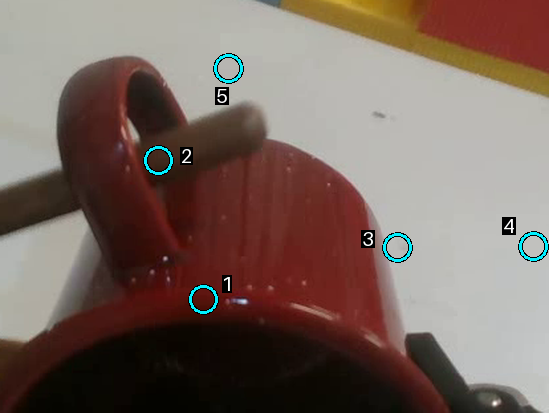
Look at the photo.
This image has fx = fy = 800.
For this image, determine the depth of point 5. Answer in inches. 20.2 in
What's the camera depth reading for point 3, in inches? 16.0 in
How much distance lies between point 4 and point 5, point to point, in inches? 8.5 in
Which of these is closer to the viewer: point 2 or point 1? Point 1
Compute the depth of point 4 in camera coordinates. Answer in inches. 16.8 in
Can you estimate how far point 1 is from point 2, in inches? 1.6 in
